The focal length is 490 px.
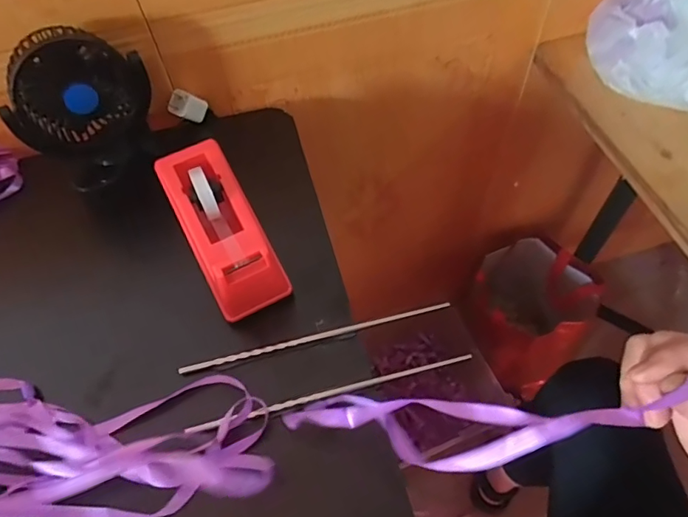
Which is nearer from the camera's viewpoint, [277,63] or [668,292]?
[277,63]

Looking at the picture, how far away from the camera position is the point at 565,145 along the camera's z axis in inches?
32.12

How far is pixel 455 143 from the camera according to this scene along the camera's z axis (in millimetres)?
774

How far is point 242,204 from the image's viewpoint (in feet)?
1.370

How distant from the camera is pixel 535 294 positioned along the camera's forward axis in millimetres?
1110

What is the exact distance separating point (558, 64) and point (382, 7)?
23.5cm

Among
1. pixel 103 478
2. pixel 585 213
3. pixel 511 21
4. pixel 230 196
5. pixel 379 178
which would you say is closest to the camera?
pixel 103 478

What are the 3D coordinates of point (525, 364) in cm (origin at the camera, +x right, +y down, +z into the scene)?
(39.7, 23.1, 107.7)

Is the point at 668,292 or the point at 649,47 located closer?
the point at 649,47

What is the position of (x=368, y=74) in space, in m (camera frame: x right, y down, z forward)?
(0.030, -0.226, 0.606)

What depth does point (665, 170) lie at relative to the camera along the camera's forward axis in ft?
1.701

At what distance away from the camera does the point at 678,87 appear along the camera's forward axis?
20.47 inches

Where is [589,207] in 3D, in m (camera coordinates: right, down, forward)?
(0.494, -0.102, 0.993)

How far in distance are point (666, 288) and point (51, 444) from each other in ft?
4.287

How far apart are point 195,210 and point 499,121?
0.521 m

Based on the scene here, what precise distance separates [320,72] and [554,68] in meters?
0.290

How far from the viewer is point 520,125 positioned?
75.5 cm

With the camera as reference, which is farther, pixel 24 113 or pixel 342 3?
pixel 342 3

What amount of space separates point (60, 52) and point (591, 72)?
57.8 centimetres

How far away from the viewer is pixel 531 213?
0.987m

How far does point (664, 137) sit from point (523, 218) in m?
0.450

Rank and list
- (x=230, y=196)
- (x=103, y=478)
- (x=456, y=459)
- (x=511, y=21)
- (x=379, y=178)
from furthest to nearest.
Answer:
(x=379, y=178) > (x=511, y=21) > (x=230, y=196) > (x=103, y=478) > (x=456, y=459)

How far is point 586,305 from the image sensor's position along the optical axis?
3.281 ft
